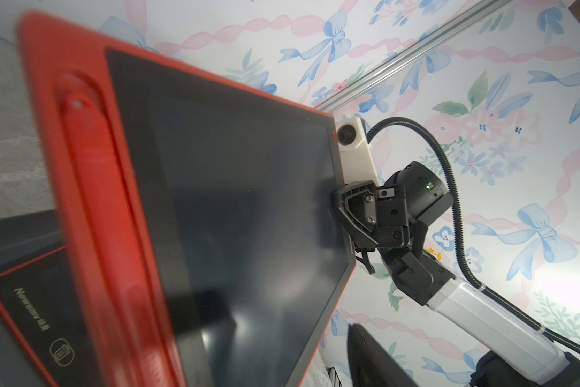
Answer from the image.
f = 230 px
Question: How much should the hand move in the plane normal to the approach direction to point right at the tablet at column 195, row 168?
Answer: Left: 2.5 cm and up: 6.0 cm.

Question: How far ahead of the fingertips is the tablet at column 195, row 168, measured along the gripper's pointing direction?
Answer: Approximately 1.6 cm.

